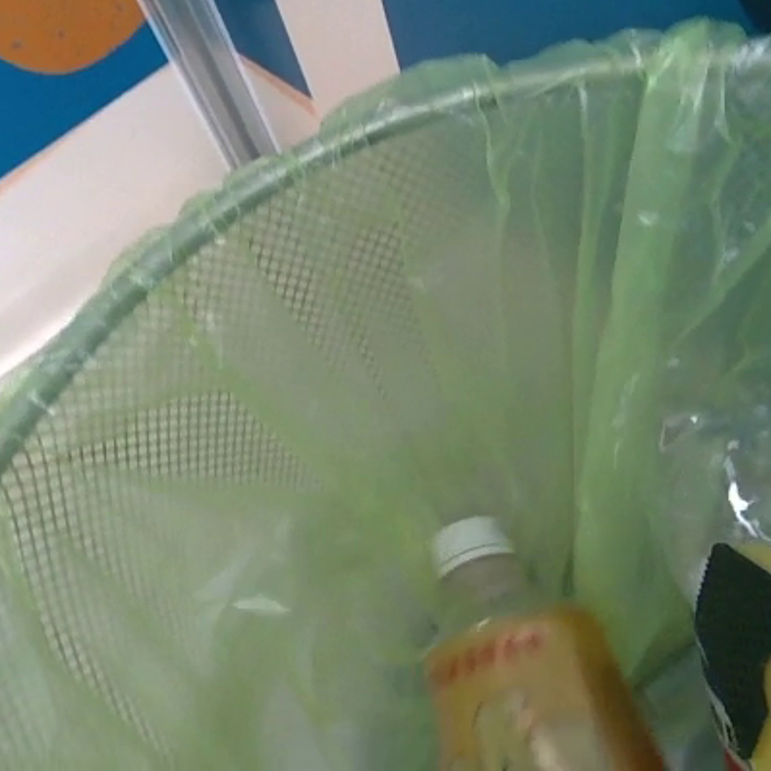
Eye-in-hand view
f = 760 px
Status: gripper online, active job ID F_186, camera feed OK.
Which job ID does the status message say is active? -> The active job ID is F_186.
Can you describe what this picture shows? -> It looks down into a round mesh bin with a thin see-through liner, holding a capped bottle and some plastic packaging.
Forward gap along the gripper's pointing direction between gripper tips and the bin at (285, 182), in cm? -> About 11.1 cm, forward only.
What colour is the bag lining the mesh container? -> Light green
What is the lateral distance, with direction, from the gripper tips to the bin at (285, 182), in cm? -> Probably 1.1 cm to the left.
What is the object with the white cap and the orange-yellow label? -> A plastic bottle
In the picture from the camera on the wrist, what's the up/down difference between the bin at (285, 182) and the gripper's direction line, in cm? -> Move 1.6 cm up.
